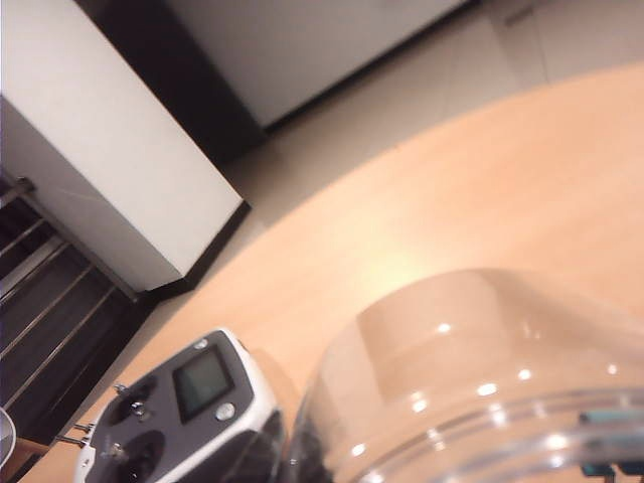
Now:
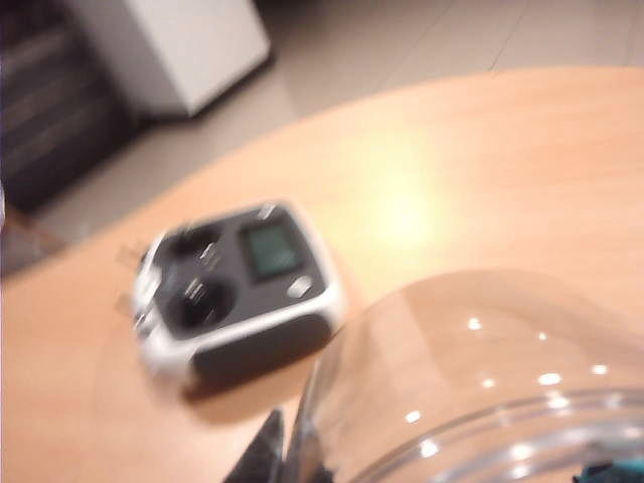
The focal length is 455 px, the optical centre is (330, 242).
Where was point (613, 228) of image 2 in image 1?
[515, 238]
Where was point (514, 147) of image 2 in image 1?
[424, 192]
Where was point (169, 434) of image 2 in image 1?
out of view
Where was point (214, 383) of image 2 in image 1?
out of view
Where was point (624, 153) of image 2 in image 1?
[515, 168]
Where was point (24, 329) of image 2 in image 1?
out of view
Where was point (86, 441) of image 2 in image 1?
out of view
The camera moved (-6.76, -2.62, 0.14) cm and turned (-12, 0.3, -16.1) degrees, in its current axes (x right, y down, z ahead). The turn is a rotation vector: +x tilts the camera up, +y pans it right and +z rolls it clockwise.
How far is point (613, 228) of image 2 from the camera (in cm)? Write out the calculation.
In image 1: (515, 238)
Lens distortion: small
Corrected for the turn = (515, 238) rotated by (12, -0.3, 16.1) degrees = (522, 195)
Parallax in x = 522 − 613 = -91 px
Pixels from centre = 522 − 330 = 192 px
Depth = (focal length × move right − pixels from centre × move ahead) ÷ parallax = (455 × (-6.76) − 192 × 0.14) ÷ (-91) = (-3075.8 − 26.88) ÷ (-91) = -3102.68 ÷ (-91) = 34.1 cm
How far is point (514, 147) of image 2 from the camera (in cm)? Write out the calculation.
In image 1: (424, 192)
Lens distortion: small
Corrected for the turn = (424, 192) rotated by (12, -0.3, 16.1) degrees = (449, 123)
Parallax in x = 449 − 514 = -65 px
Pixels from centre = 449 − 330 = 119 px
Depth = (focal length × move right − pixels from centre × move ahead) ÷ parallax = (455 × (-6.76) − 119 × 0.14) ÷ (-65) = (-3075.8 − 16.66) ÷ (-65) = -3092.46 ÷ (-65) = 47.6 cm
